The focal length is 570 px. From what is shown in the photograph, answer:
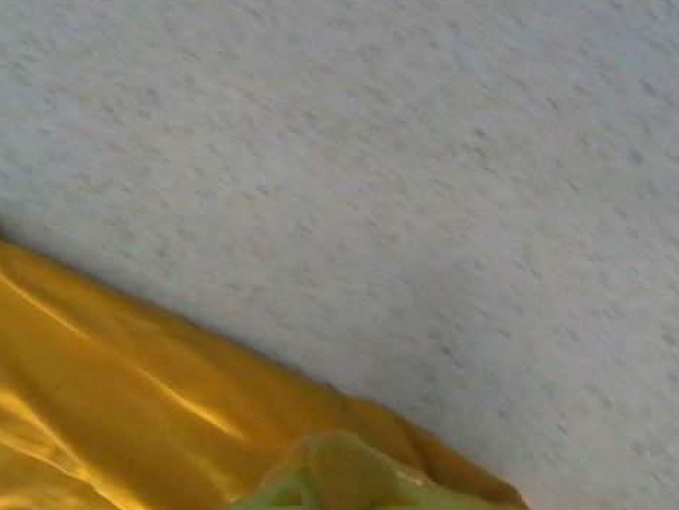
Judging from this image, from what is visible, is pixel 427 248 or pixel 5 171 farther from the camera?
pixel 5 171

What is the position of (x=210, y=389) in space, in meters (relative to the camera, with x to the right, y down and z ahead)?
(-0.063, 0.066, 0.275)

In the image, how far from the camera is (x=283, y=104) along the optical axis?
292 mm

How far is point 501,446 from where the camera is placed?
0.267 metres

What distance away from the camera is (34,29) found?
31.6 cm

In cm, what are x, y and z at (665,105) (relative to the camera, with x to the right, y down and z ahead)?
(14.9, -6.8, 26.5)

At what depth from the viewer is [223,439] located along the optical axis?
0.905ft

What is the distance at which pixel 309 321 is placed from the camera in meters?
0.284

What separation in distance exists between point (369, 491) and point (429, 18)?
256 millimetres

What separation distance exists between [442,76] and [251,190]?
0.358 feet

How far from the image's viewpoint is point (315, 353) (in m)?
0.283

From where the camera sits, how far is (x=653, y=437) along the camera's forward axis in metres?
0.257

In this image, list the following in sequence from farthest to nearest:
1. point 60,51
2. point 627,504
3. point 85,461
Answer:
1. point 60,51
2. point 85,461
3. point 627,504

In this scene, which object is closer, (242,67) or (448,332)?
(448,332)

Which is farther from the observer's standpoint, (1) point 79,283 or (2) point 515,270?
(1) point 79,283

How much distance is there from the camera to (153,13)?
306 millimetres

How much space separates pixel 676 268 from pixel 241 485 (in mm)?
229

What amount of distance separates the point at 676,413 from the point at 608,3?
0.630 ft

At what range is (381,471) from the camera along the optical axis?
0.083 m

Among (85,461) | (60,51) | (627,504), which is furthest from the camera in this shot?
(60,51)

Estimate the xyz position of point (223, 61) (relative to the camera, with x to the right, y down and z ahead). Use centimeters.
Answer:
(-6.0, -9.9, 29.9)

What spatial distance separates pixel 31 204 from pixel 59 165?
2.7 centimetres

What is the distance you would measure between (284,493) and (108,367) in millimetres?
237
